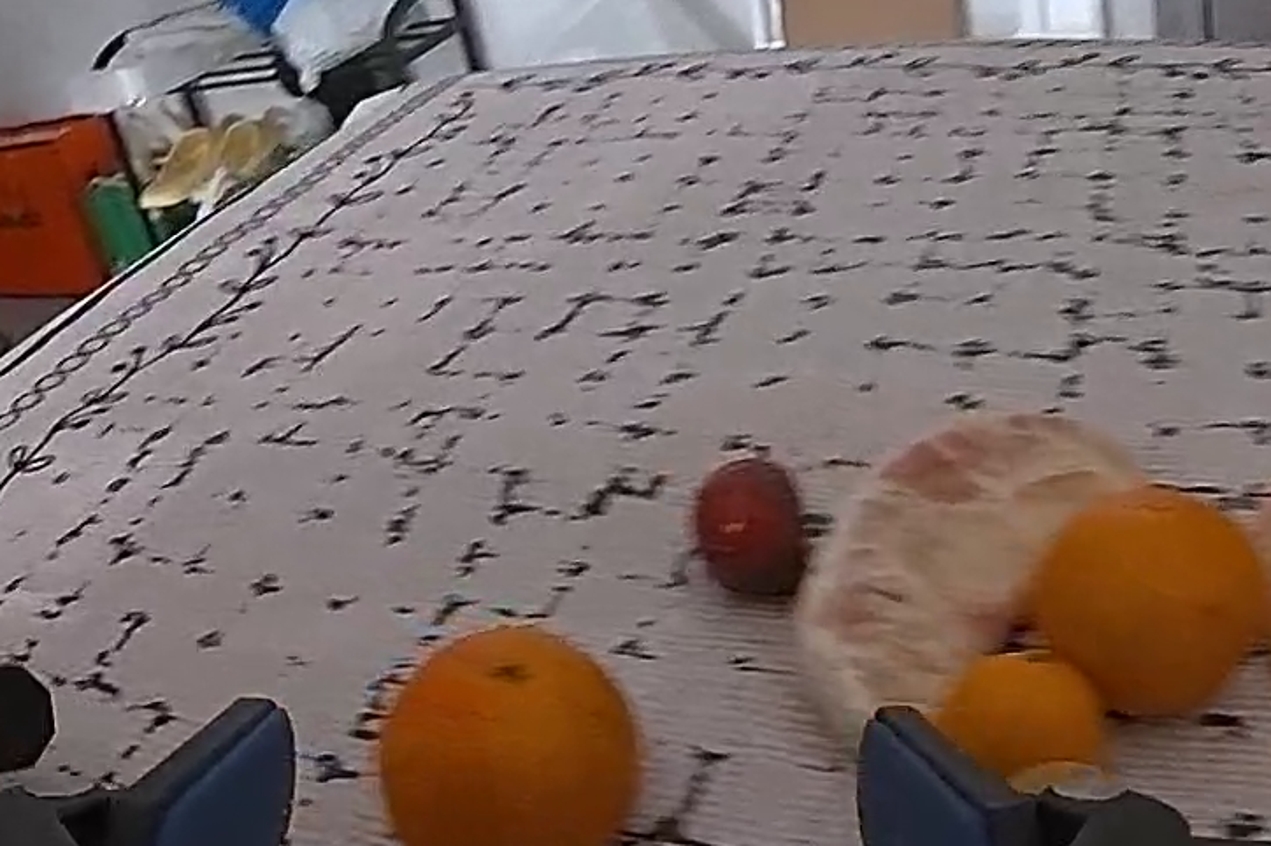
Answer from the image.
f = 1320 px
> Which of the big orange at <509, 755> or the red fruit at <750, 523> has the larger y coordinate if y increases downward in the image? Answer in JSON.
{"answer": "the big orange"}
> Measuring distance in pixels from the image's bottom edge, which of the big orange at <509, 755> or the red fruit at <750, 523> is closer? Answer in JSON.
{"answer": "the big orange"}
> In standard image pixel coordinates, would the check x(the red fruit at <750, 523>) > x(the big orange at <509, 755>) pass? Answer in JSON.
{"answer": "yes"}
